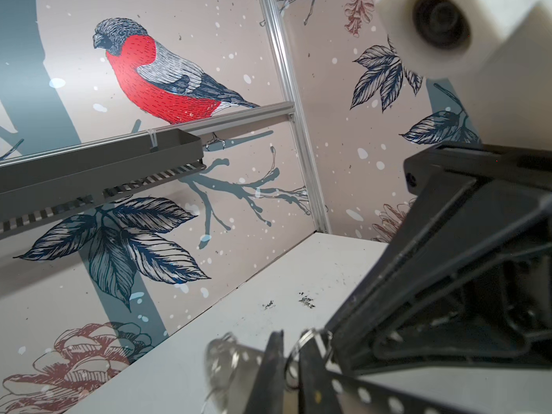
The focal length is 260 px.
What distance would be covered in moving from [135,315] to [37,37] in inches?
22.06

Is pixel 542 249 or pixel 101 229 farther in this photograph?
pixel 101 229

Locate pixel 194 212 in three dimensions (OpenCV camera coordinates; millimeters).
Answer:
(-211, 11, 709)

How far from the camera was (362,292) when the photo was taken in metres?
0.097

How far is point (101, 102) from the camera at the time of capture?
1.889ft

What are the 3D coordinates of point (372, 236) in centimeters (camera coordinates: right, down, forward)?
(30.9, 8.5, 83.4)

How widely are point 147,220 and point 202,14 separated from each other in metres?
0.525

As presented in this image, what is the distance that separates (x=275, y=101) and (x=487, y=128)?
799mm

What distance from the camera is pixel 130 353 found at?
0.621 metres

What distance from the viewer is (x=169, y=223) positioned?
674 millimetres

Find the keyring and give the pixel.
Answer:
[293,371]

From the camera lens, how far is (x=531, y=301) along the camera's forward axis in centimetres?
8.8

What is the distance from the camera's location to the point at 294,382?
79 millimetres

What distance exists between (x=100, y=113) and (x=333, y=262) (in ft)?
2.089

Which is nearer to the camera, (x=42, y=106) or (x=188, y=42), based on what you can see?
(x=42, y=106)

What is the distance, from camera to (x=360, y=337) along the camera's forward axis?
0.294 feet

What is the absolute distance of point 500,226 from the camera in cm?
7.7

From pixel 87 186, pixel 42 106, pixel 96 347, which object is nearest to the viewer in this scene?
pixel 87 186
